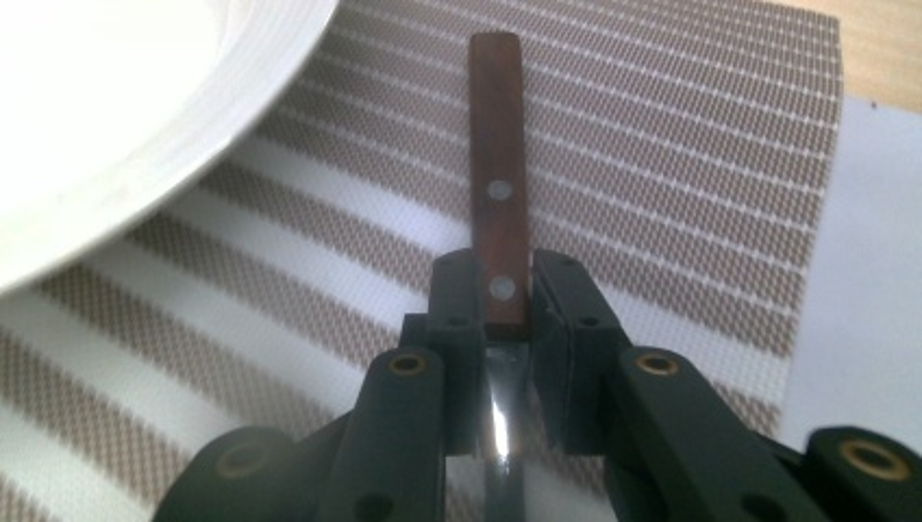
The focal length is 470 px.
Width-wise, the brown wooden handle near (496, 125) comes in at 1.1 cm.
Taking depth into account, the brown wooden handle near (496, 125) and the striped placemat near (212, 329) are 8.3 cm apart.
